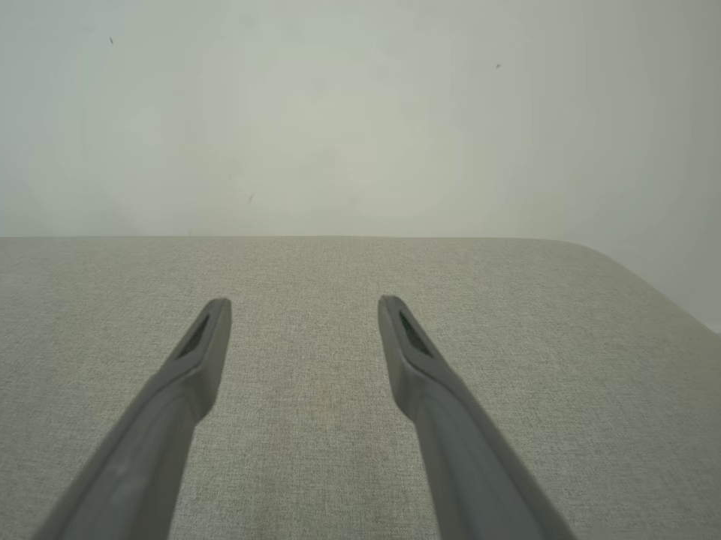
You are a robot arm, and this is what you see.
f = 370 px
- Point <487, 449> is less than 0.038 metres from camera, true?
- No
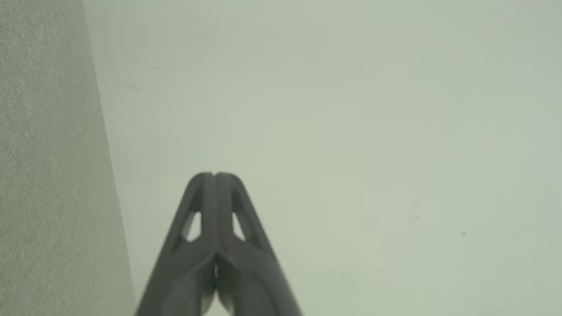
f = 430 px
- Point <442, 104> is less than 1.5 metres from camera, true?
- Yes
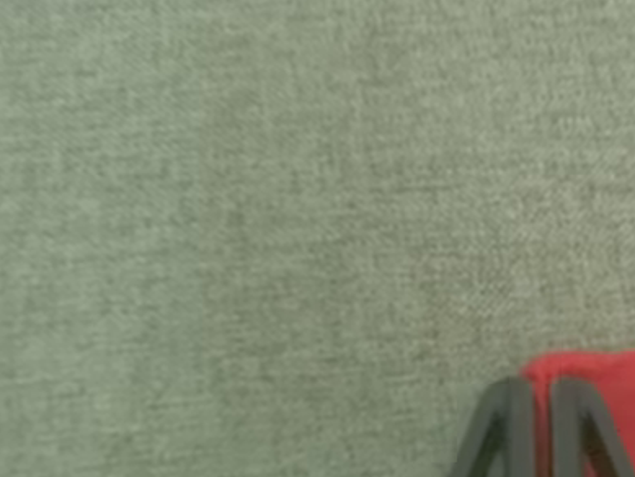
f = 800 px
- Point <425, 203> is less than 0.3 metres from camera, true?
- Yes
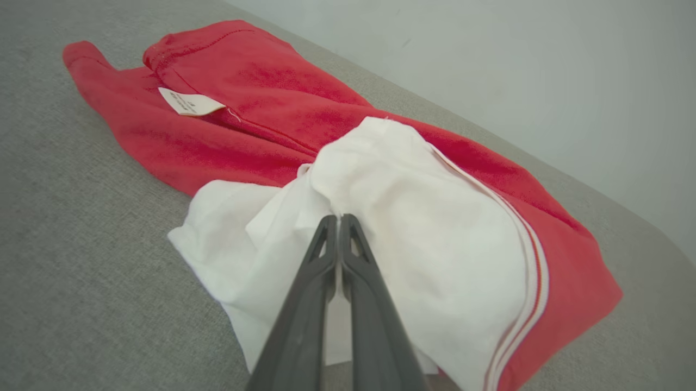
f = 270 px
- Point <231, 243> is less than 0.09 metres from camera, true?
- No
